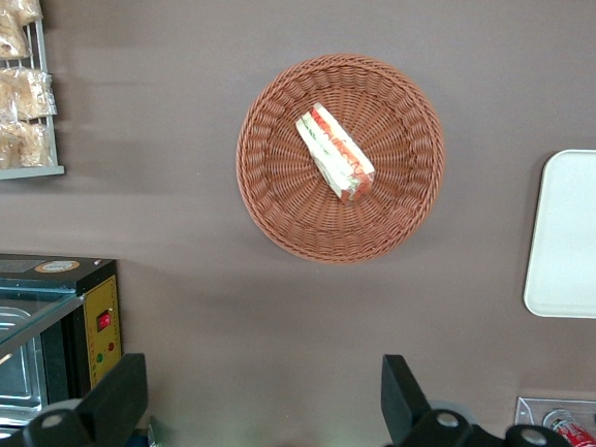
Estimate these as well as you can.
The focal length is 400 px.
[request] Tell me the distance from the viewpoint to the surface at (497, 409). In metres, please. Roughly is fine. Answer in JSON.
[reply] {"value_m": 0.69}
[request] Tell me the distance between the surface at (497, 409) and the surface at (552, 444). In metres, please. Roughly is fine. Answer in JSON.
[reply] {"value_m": 0.72}
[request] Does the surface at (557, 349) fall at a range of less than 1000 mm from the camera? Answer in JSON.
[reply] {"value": true}
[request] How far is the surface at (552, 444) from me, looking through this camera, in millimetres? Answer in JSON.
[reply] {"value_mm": 91}
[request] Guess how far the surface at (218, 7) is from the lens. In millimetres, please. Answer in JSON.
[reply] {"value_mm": 591}
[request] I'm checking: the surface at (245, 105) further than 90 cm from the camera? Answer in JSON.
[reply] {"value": false}
